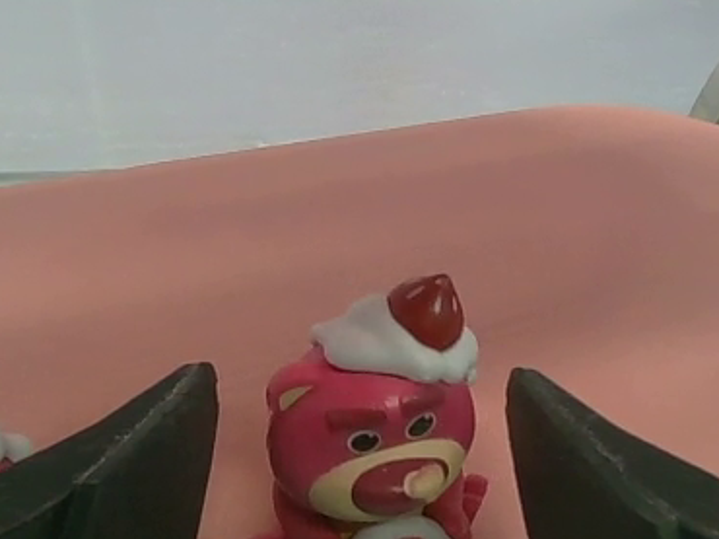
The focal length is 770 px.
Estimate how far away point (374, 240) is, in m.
0.223
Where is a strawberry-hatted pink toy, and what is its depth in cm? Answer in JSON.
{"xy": [372, 411], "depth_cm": 12.1}
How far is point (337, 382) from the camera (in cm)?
12.3
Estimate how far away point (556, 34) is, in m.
0.569
